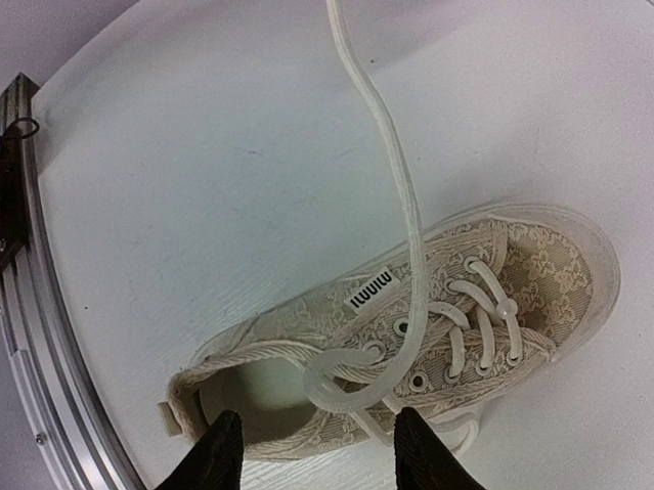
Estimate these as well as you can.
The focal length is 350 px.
Which is further into the scene, the spot at (504, 299) or the spot at (222, 116)? Answer in JSON.
Answer: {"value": "spot at (222, 116)"}
Along the viewing direction, how far away is the spot at (447, 439), in millimetres? Answer in JSON.
Answer: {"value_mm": 177}
Tell me the distance between the camera and the spot at (570, 427). Use millimetres. Answer in JSON.
Answer: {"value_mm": 162}
Let me know the depth of the spot at (76, 209). Use millimetres. Answer in JSON.
Answer: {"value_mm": 272}
